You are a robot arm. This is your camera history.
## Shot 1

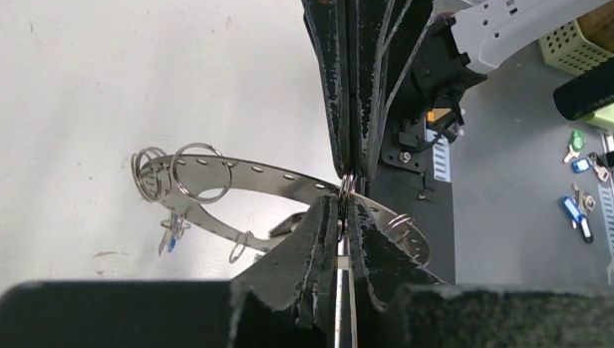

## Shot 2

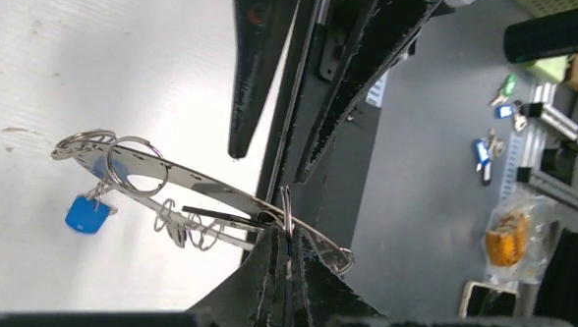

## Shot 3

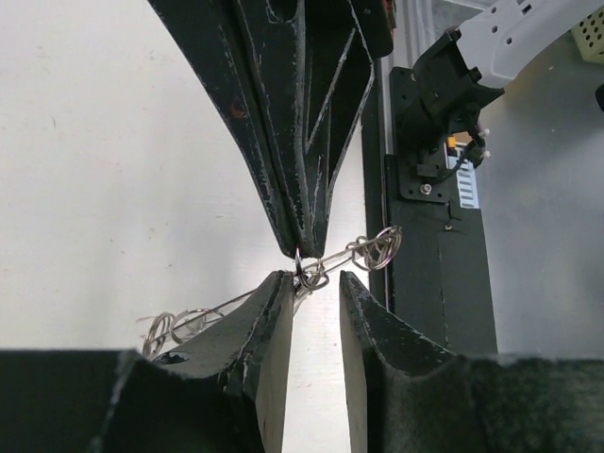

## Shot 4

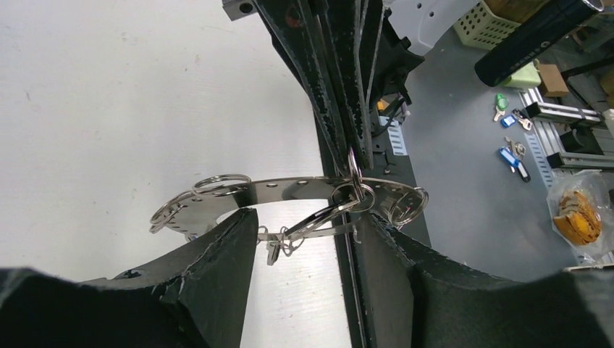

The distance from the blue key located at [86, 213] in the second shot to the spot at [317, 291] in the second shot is 13.0in.
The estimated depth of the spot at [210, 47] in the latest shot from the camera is 18.0in.
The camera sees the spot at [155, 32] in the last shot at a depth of 17.0in.
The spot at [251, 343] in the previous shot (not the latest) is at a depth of 3.2in.
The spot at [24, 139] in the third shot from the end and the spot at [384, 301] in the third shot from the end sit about 19.0in from each other.
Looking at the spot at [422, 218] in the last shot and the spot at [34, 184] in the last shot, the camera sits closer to the spot at [34, 184] in the last shot.
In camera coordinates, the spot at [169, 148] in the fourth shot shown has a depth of 14.9in.
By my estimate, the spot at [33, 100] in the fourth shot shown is 13.5in from the camera.
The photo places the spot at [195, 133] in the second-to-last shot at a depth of 18.6in.
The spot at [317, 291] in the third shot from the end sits 3.4in from the camera.
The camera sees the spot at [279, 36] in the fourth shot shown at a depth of 3.9in.
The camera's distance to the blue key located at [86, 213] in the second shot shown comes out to 14.3in.
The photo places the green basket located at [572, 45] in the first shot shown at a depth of 27.4in.
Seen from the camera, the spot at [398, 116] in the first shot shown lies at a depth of 22.2in.
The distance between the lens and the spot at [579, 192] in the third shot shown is 22.5in.
